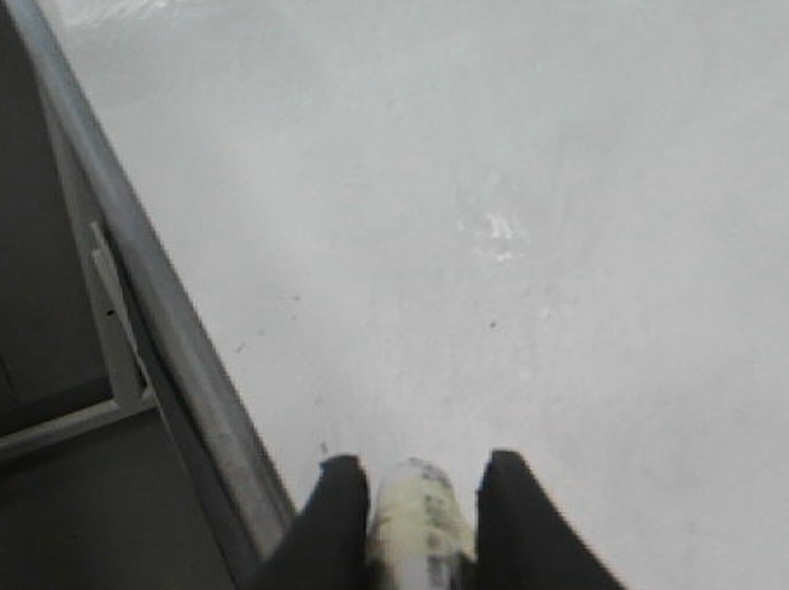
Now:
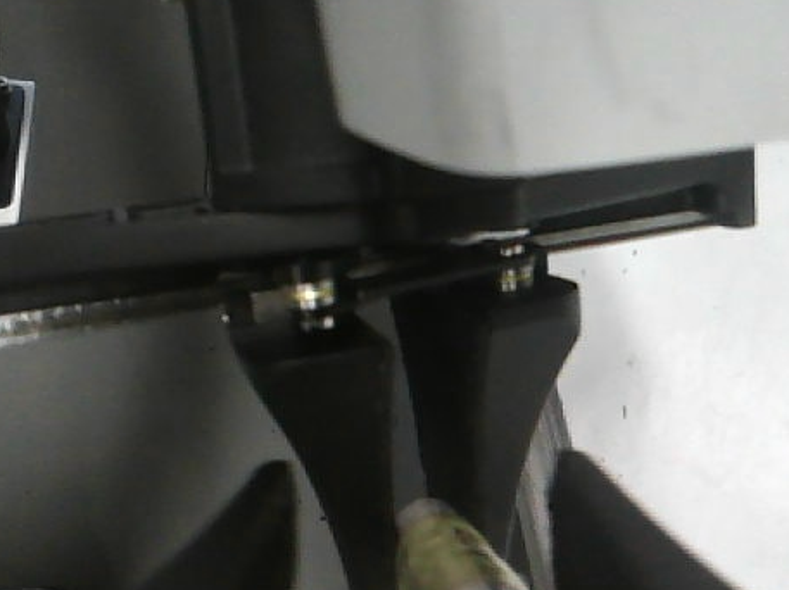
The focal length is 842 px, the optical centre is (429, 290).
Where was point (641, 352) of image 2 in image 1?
[325, 384]
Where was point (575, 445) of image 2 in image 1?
[295, 495]
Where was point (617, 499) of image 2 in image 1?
on the gripper
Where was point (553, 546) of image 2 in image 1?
on the gripper
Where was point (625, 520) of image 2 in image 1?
on the gripper
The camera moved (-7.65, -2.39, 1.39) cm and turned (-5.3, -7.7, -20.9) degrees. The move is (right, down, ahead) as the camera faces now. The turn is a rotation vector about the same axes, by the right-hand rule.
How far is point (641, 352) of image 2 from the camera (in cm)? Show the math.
Same point in image 1: (325, 384)
Lens distortion: small
Without the rotation = (325, 384) rotated by (5.3, 7.7, 20.9) degrees = (424, 284)
Disparity in x = 424 - 641 = -217 px
Pixels from centre = 424 - 429 = -5 px
Depth = (focal length × move right - pixels from centre × move ahead) / disparity = (842 × (-7.65) - (-5) × 1.39) / (-217) = (-6441.3 - (-6.95)) / (-217) = -6434.35 / (-217) = 29.7 cm
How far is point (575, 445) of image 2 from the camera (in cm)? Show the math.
Same point in image 1: (295, 495)
Lens distortion: small
Without the rotation = (295, 495) rotated by (5.3, 7.7, 20.9) degrees = (360, 374)
Disparity in x = 360 - 575 = -215 px
Pixels from centre = 360 - 429 = -69 px
Depth = (focal length × move right - pixels from centre × move ahead) / disparity = (842 × (-7.65) - (-69) × 1.39) / (-215) = (-6441.3 - (-95.91)) / (-215) = -6345.39 / (-215) = 29.5 cm
